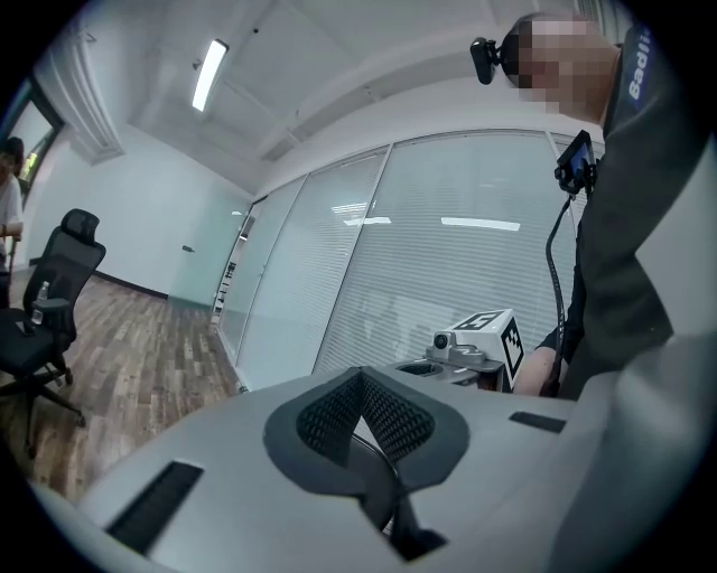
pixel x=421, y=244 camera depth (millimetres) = 793
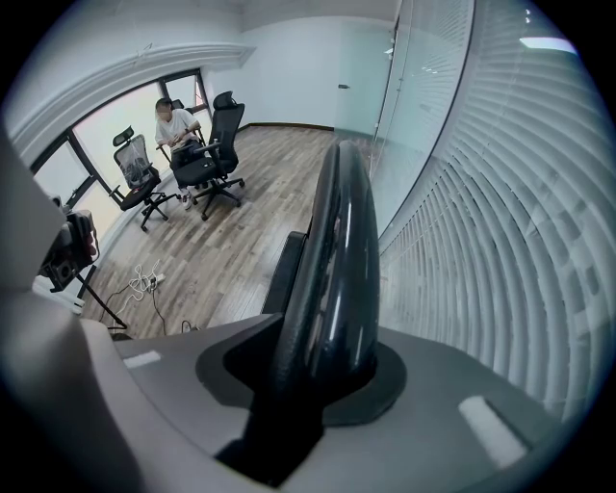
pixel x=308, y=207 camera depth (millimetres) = 1479
